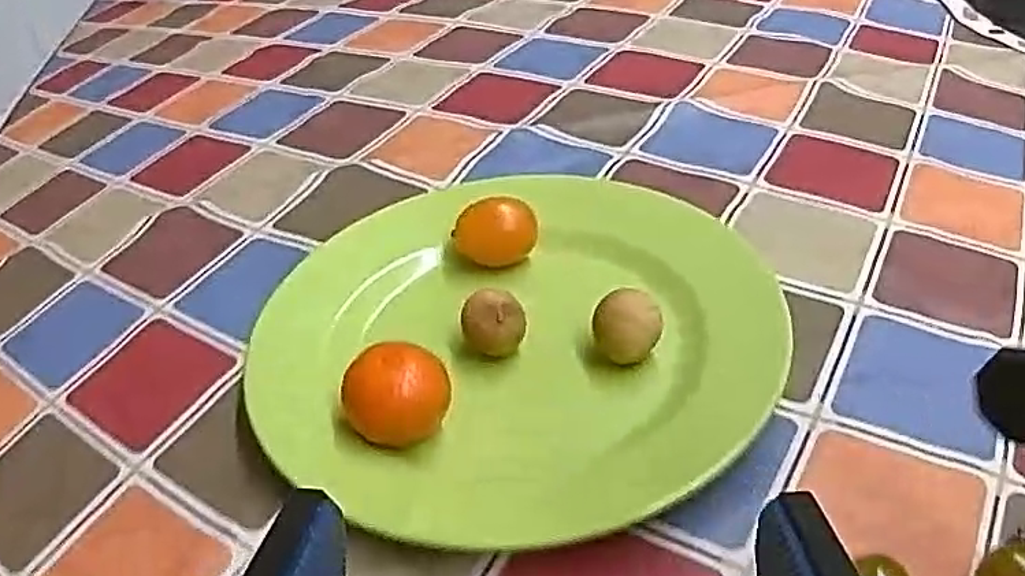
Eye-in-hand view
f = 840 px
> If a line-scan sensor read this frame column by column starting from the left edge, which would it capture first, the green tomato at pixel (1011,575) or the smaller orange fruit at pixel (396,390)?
the smaller orange fruit
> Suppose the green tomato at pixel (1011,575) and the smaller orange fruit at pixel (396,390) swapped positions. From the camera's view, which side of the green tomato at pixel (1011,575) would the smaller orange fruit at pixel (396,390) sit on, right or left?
right
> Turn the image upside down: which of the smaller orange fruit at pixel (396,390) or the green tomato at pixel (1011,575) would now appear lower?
the smaller orange fruit
